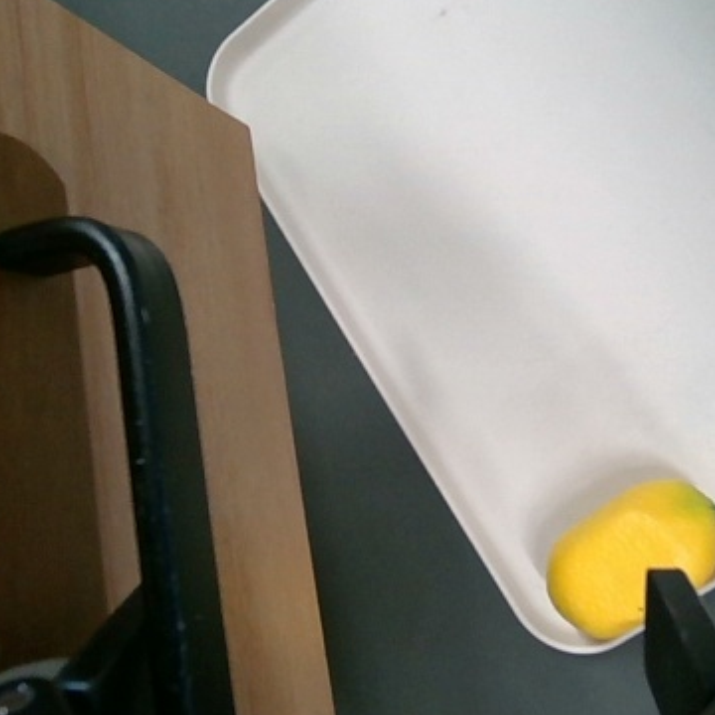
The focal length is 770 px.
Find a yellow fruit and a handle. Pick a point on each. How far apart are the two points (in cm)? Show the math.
Yellow fruit: pixel (632, 557), depth ~ 32.1 cm
Handle: pixel (161, 437), depth ~ 12.2 cm
Offset across the image ~ 14.5 cm
Depth offset = 32.1 - 12.2 = 19.9 cm
Distance = sqrt(offset across the image**2 + depth offset**2) = sqrt(14.5**2 + 19.9**2) = 24.6 cm
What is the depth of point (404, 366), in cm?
40.2
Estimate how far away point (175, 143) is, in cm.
22.5
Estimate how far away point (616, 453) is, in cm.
36.7
